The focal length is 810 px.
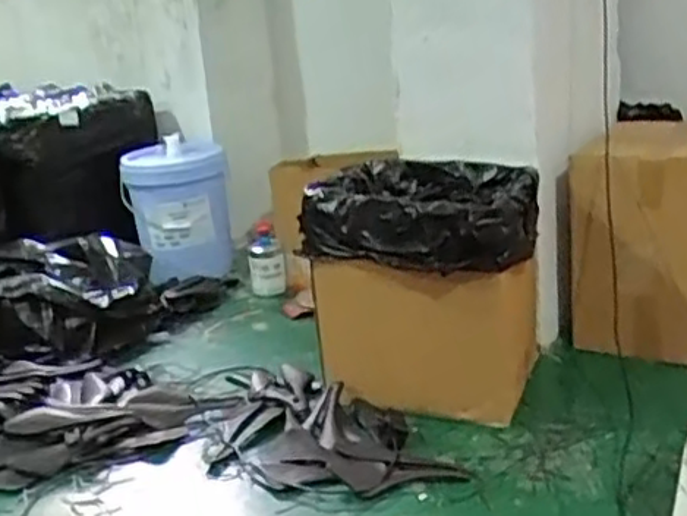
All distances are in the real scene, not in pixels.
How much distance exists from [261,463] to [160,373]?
1.471 feet

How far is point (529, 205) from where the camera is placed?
144.9 cm

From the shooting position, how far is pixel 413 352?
147.2cm

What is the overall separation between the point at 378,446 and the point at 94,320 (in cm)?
81.1

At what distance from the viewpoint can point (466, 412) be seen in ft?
4.939

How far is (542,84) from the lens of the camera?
161.5 cm

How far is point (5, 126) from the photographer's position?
2.141 meters

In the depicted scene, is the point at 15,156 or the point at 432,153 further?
the point at 15,156

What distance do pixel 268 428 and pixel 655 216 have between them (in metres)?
0.824

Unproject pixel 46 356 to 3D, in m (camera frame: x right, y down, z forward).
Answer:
(-0.672, 0.224, 1.823)

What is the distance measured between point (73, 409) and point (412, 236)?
2.313 feet

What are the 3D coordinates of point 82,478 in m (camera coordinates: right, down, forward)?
(-0.456, 0.385, 1.410)

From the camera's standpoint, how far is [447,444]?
141.6 cm

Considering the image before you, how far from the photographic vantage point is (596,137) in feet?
5.593

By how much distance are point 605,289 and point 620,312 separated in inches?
2.09

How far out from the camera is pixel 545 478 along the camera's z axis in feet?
4.315

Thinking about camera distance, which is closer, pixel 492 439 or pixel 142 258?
pixel 492 439

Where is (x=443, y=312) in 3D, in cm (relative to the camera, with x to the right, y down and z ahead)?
(17.6, 9.7, 143.9)

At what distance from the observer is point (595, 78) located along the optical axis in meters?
1.670

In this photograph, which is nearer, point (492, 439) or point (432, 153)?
point (492, 439)

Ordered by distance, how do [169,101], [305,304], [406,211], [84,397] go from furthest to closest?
[169,101] > [305,304] > [84,397] > [406,211]

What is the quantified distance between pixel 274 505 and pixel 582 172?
857mm

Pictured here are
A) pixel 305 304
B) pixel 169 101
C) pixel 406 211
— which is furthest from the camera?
pixel 169 101
